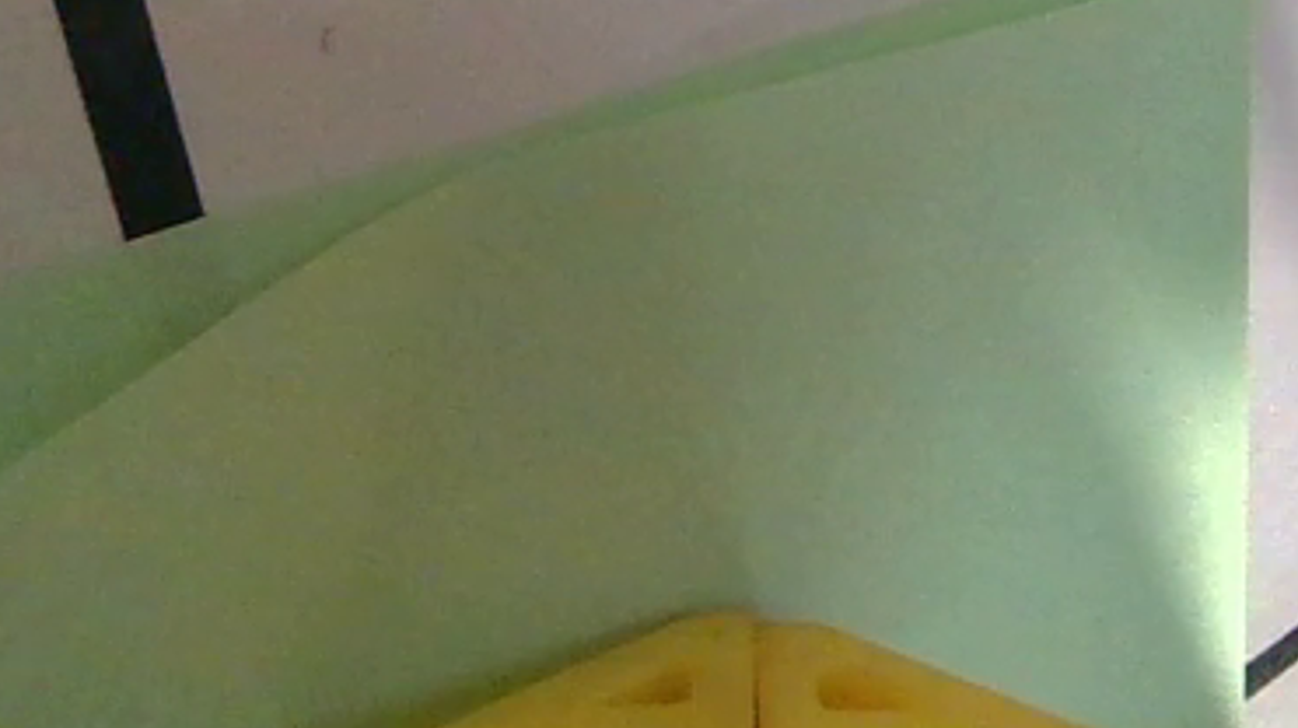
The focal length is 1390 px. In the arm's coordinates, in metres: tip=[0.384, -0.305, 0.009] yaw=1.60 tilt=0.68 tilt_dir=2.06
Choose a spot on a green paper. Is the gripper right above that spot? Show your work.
Green paper: at (851, 334)
Spot straight below the gripper: (729, 684)
Offset right in the picture ~ 0.010 m
Offset up in the picture ~ 0.024 m
Picture right, in the arm's axes = (cos(yaw), sin(yaw)) = (cos(1.60), sin(1.60)) = (-0.029, 1.000)
Picture up, in the arm's axes = (-sin(yaw), cos(yaw)) = (-1.000, -0.029)
Move = offset right * picture right + offset up * picture up = 0.010 * (-0.029, 1.000) + 0.024 * (-1.000, -0.029) = (-0.024, 0.009) m
Goal = tip + move = (0.384, -0.305) + (-0.024, 0.009) = (0.360, -0.296) m
Distance to move = sqrt((-0.024)**2 + 0.009**2) = 0.026 m
Lined up (within 0.02 m)? 0.026 >= 0.02, so no
